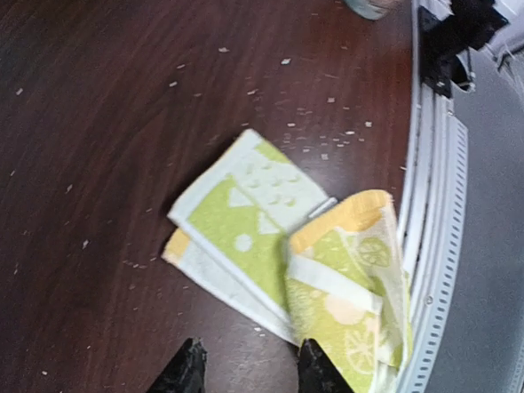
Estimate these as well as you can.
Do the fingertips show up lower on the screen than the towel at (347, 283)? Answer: Yes.
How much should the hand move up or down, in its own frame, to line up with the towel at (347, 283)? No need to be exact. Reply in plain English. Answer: It's 3 inches down.
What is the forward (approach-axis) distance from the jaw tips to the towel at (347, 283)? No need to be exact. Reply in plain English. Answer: Roughly 5 inches ahead of the tips.
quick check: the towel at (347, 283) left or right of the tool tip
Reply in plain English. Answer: Should be right.
